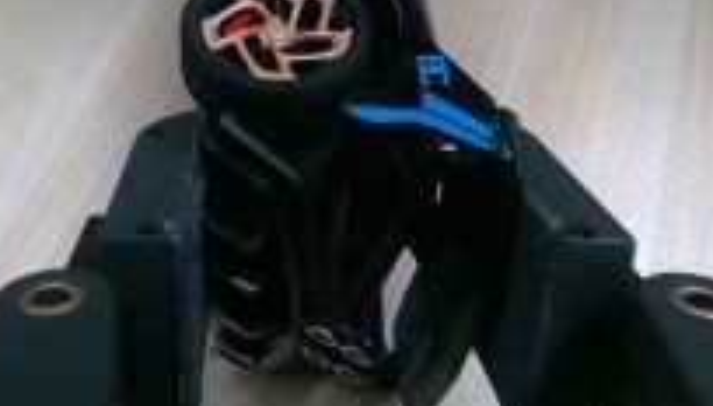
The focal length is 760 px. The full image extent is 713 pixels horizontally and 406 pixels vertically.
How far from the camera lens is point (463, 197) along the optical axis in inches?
3.15

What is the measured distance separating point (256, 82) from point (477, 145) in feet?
0.08

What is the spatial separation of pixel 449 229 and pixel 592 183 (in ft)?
0.28

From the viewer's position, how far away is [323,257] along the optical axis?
0.08 m

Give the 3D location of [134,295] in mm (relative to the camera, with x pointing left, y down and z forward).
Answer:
(20, 8, 66)

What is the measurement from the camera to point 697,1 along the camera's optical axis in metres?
0.19

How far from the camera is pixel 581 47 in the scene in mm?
178

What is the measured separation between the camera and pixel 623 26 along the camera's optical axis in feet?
0.60

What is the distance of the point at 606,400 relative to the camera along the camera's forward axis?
0.233 feet

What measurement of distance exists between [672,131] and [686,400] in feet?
0.41

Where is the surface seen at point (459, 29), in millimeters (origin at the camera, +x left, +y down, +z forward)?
(-24, -41, 178)

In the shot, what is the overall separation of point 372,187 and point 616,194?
9.1cm

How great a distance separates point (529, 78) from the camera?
0.562ft

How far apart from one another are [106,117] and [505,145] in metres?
0.10

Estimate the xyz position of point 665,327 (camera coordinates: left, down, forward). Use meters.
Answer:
(-0.023, 0.009, 0.061)

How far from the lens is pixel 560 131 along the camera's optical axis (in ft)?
0.54

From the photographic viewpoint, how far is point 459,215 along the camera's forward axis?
0.263ft
